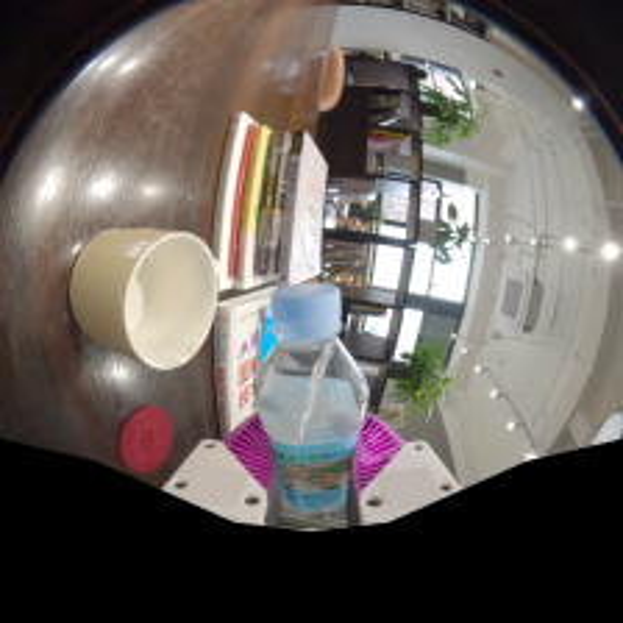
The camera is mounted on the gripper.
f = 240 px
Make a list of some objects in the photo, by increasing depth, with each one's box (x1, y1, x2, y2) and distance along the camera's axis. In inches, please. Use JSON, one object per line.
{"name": "cream ceramic cup", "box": [70, 228, 217, 370], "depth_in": 6.9}
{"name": "red round coaster", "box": [120, 406, 172, 473], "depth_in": 7.3}
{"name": "book", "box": [211, 111, 256, 292], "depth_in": 9.8}
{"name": "book", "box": [236, 125, 275, 289], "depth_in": 10.8}
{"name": "book", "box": [256, 131, 292, 275], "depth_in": 11.8}
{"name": "book", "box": [214, 286, 273, 437], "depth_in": 12.5}
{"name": "book", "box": [278, 131, 328, 284], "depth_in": 13.0}
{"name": "green plant", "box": [434, 203, 473, 264], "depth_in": 58.7}
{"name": "dark shelf", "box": [342, 286, 400, 309], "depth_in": 62.1}
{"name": "green plant", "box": [395, 339, 451, 417], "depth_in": 62.7}
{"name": "dark shelf", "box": [345, 331, 387, 362], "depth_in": 66.3}

